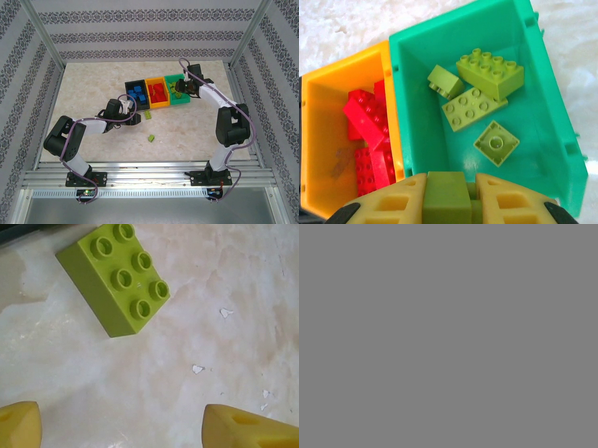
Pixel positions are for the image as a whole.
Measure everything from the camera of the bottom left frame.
What is the projected distance from the fingertips to the six-stud lime brick located at [118, 279] along the approach direction?

~6 cm.

Work out how much the end effector should move sideways and vertically to point at the six-stud lime brick located at [118, 279].

0 cm left and 2 cm up.

